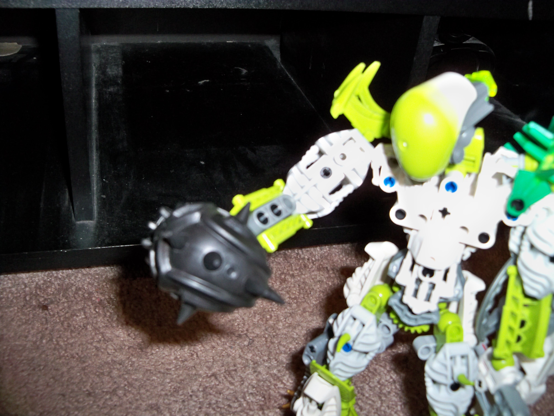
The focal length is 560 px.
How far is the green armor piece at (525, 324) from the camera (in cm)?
24.6
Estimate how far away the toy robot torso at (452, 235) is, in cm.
23.6
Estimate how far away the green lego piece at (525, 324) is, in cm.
24.6
